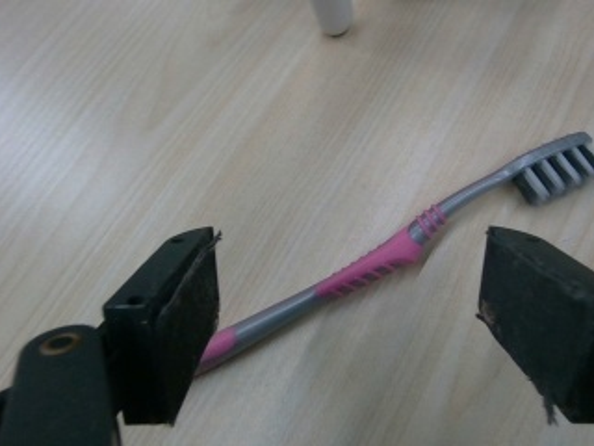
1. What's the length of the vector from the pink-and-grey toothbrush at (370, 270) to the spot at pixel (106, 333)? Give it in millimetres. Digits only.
85
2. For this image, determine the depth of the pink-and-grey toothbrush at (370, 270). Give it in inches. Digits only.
5.2
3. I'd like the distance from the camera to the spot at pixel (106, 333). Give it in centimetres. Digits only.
6.9
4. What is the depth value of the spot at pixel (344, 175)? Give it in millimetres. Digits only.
160
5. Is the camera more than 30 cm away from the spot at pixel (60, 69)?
no
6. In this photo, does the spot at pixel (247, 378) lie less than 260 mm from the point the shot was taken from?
yes
